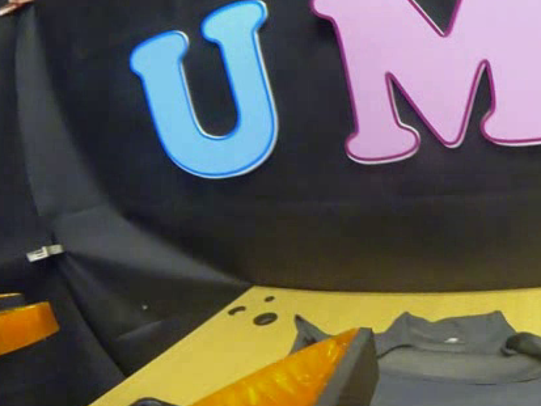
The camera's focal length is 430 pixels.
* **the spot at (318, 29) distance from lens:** 56.5 centimeters.
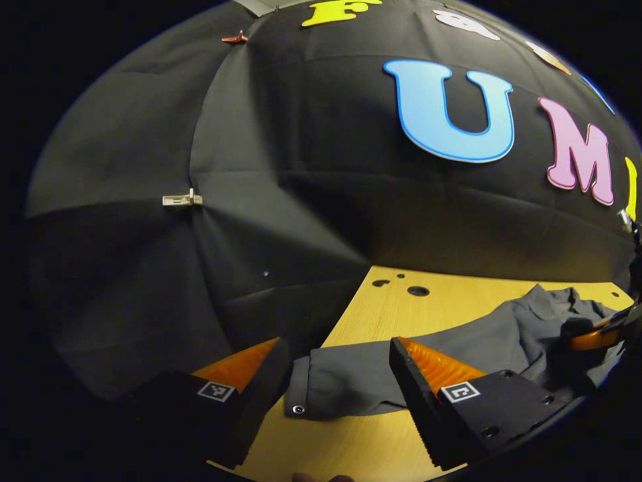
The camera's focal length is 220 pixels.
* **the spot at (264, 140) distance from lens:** 50.9 centimeters.
